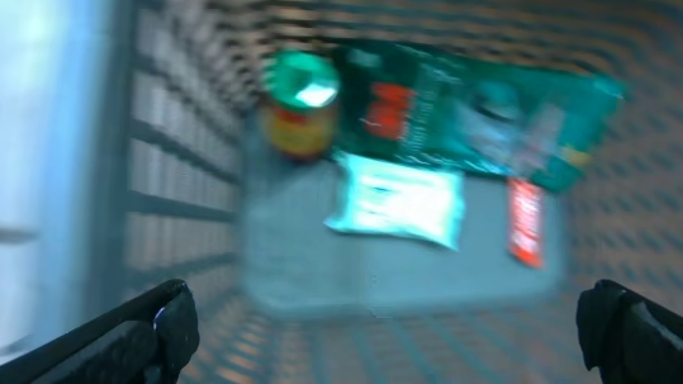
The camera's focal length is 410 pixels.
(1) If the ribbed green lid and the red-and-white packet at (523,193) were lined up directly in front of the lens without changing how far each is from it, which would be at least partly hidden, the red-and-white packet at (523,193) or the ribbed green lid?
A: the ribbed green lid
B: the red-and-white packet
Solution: B
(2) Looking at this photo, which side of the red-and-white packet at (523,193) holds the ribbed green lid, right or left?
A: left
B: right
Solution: A
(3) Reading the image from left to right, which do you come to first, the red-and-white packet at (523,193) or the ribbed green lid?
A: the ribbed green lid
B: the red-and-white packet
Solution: A
